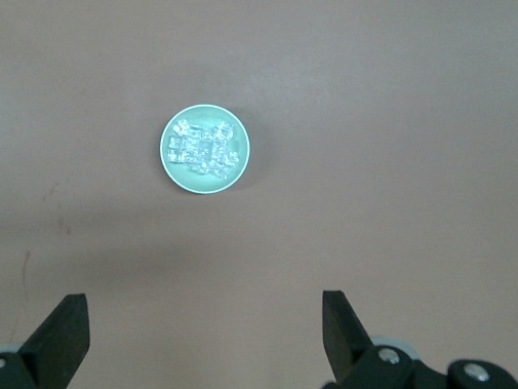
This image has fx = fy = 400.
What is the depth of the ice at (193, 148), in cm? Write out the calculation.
Actual size ≈ 10.4 cm
Endpoints: (168, 147), (235, 150)
Size in the image = √((235 - 168)² + (150 - 147)²) = 67 px
Distance from the camera = focal length × actual size / size in the image = 400 × 10.4 / 67 = 62.1 cm
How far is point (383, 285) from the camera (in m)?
0.673
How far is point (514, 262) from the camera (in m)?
0.681
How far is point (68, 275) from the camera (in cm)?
65.2
